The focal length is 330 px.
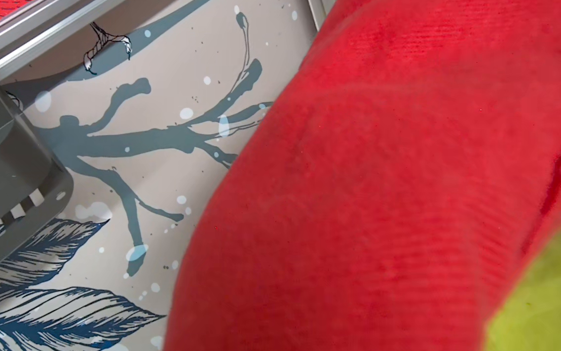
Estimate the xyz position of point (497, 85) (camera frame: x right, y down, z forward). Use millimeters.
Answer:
(51, -21, 90)

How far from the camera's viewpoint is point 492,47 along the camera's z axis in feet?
0.320

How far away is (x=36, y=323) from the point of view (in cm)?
35.3

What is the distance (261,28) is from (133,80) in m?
0.206

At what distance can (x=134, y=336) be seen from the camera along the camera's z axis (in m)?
0.442

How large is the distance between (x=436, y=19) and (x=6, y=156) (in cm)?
19.9

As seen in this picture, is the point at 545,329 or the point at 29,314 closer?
the point at 545,329

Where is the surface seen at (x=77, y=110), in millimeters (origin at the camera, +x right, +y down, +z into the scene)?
(-224, -67, 329)

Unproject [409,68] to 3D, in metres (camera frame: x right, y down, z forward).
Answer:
(0.033, -0.027, 0.094)

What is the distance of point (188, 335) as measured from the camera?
68mm

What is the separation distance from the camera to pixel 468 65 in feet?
0.306

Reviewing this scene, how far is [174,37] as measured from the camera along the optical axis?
38.6 centimetres

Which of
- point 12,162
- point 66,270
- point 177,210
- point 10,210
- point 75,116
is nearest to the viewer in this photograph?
point 12,162

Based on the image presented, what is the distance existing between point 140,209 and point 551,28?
410 millimetres

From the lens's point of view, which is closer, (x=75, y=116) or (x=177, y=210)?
(x=75, y=116)

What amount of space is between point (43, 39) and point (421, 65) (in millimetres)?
286

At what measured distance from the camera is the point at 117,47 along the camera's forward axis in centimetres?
34.1

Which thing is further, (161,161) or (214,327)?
(161,161)

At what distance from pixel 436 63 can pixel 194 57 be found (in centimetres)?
37.3

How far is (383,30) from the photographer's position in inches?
3.93

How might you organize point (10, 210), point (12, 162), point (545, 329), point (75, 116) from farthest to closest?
point (75, 116) > point (545, 329) > point (10, 210) > point (12, 162)

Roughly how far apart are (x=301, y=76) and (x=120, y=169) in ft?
1.141

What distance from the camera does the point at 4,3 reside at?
258 mm
